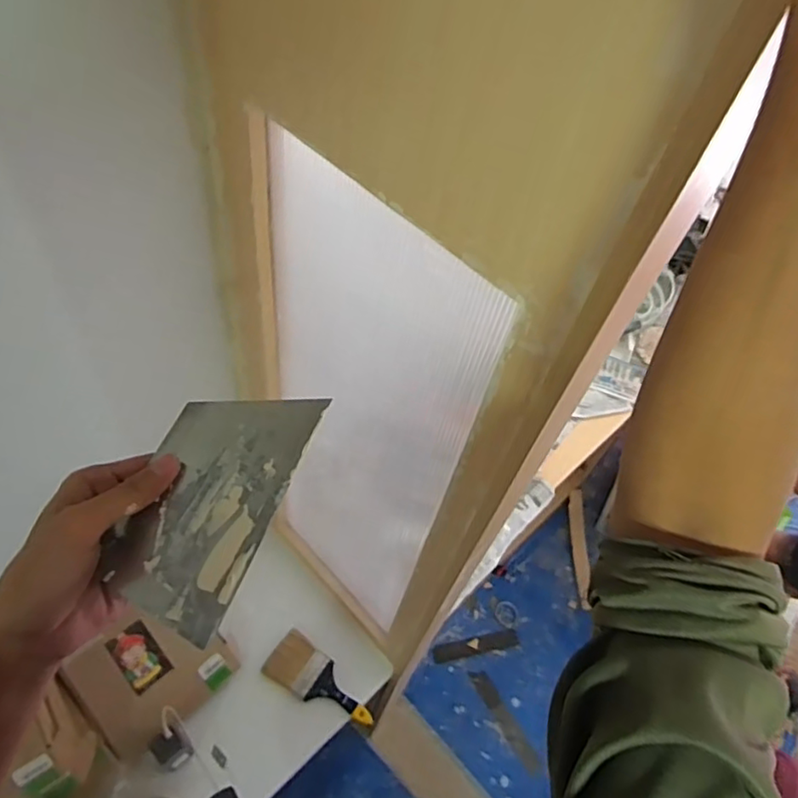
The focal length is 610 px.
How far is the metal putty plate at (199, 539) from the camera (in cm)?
33.9
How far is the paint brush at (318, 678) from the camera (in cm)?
132.1
